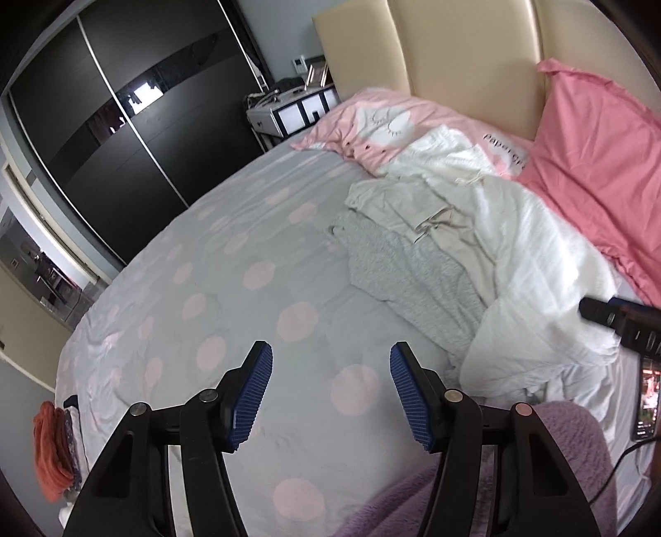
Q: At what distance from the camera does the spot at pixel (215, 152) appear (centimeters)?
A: 139.3
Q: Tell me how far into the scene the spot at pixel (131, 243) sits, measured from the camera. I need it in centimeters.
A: 136.2
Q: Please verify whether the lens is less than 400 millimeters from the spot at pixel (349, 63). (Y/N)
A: N
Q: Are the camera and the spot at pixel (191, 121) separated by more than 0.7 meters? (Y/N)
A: Y
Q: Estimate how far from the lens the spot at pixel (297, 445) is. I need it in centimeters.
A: 28.8
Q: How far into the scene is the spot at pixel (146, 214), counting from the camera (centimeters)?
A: 133.8
